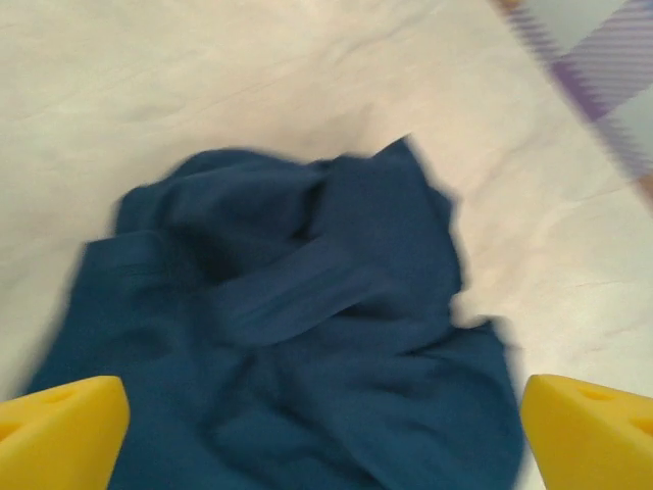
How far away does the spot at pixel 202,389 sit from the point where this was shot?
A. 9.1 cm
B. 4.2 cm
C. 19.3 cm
C.
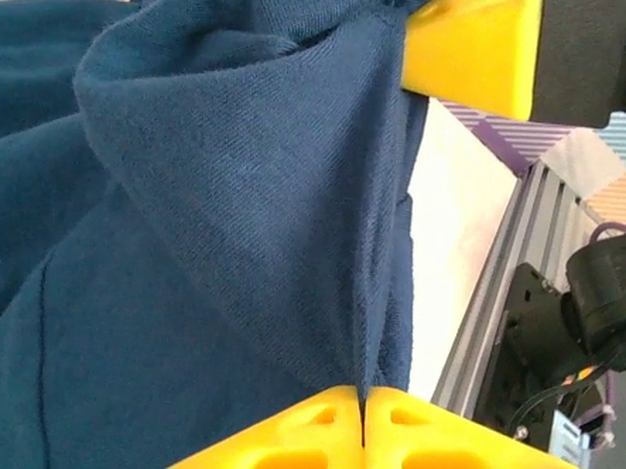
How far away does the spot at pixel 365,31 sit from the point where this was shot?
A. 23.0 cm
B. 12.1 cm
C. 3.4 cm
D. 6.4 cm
B.
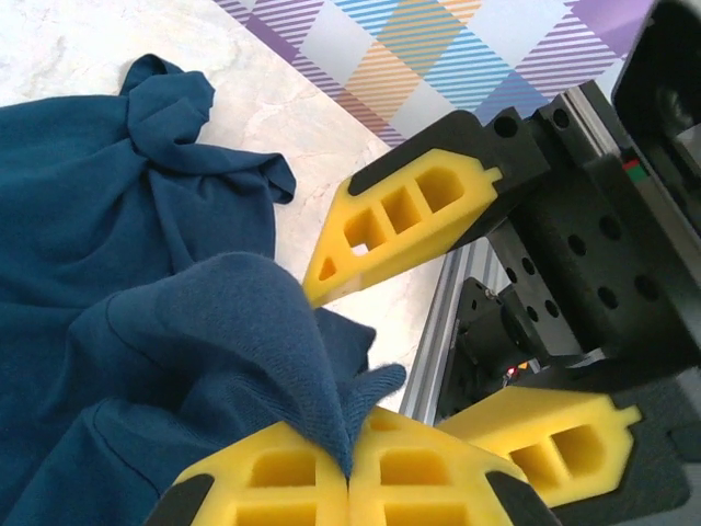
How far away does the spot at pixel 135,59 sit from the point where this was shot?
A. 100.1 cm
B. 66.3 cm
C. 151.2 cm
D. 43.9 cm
D.
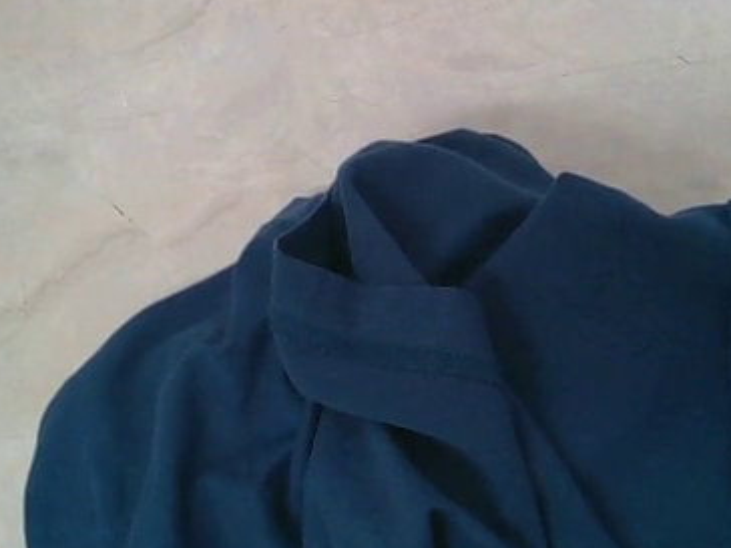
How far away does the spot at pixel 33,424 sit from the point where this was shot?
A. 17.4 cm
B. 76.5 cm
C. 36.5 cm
C.
